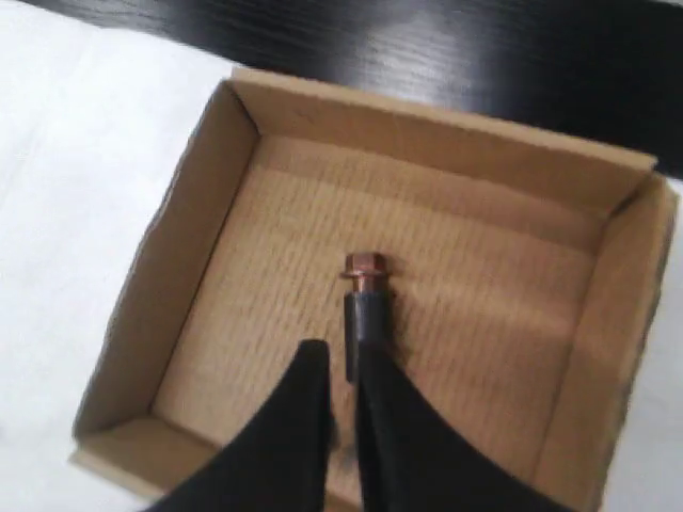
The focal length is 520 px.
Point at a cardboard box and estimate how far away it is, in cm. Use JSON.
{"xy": [525, 235], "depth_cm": 20.6}
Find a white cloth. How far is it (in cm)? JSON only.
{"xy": [100, 106], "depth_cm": 25.8}
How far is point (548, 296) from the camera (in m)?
0.20
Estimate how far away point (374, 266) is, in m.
0.20
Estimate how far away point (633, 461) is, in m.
0.18
